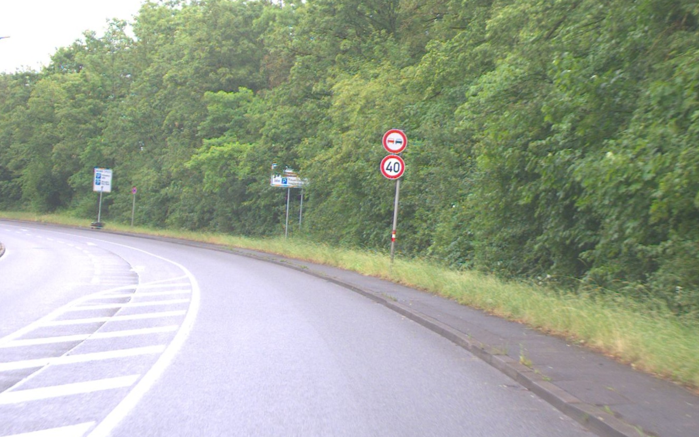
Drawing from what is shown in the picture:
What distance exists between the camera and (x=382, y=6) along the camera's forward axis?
69.4 meters

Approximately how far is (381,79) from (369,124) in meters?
4.63

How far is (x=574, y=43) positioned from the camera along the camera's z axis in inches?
1256

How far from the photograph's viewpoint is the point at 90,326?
83.0 ft

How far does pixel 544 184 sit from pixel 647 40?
7.21 metres

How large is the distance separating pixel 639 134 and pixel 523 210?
43.3 ft

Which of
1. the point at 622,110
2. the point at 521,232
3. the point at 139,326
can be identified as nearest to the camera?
the point at 139,326

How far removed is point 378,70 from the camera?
217 feet

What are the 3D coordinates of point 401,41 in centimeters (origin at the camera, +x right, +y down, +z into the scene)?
(185, -626, 6501)

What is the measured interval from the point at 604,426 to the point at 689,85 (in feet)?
40.4

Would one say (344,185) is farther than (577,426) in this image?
Yes

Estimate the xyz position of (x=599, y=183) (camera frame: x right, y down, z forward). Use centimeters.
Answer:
(413, -58, 3004)

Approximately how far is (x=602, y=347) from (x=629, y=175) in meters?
4.28

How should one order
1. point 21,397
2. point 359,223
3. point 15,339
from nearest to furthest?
point 21,397 → point 15,339 → point 359,223

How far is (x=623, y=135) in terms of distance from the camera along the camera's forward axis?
29706 mm

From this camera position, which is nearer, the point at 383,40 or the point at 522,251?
the point at 522,251

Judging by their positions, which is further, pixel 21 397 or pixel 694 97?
pixel 694 97

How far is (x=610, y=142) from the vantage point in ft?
97.7

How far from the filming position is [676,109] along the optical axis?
2557 cm

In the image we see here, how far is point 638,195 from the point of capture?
2736 centimetres

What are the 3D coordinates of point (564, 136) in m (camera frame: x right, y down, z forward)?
(3.59, -1.36, 30.36)

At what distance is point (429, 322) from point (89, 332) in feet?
18.9

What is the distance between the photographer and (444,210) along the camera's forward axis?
47.8m
